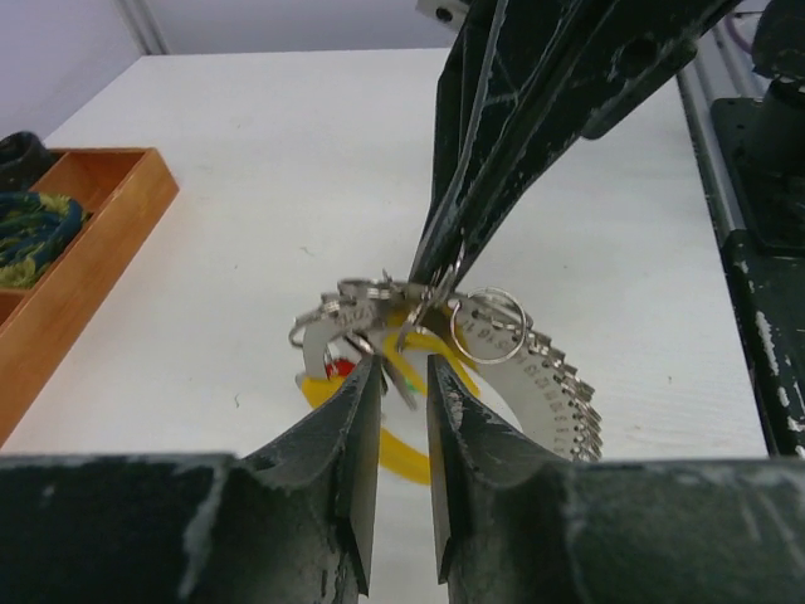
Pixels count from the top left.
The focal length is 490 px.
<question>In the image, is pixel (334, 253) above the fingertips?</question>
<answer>Yes.</answer>
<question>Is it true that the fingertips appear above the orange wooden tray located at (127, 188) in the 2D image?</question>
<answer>No.</answer>
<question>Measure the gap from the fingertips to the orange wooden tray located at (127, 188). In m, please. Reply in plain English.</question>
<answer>Estimated at 0.359 meters.</answer>
